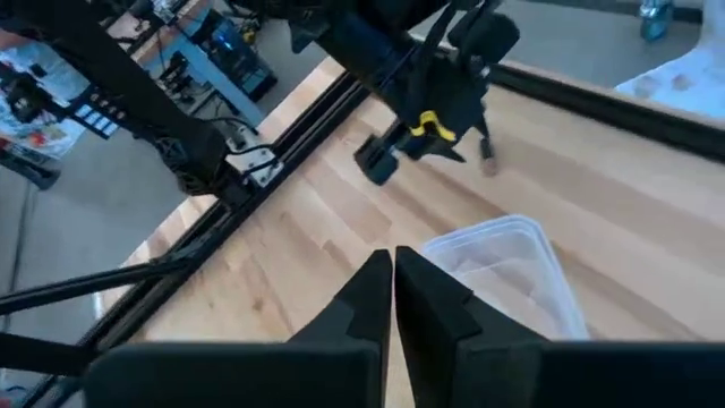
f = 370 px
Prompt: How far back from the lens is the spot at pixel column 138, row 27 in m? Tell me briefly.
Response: Around 1.61 metres.

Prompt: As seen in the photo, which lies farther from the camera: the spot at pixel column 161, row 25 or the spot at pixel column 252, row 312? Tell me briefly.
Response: The spot at pixel column 161, row 25, I'd say.

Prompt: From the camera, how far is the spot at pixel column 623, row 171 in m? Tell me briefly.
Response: It's roughly 0.35 metres from the lens.

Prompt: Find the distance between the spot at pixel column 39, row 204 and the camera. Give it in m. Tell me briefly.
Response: It's about 3.20 metres away.

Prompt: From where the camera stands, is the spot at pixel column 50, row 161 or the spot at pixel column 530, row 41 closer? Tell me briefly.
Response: the spot at pixel column 530, row 41

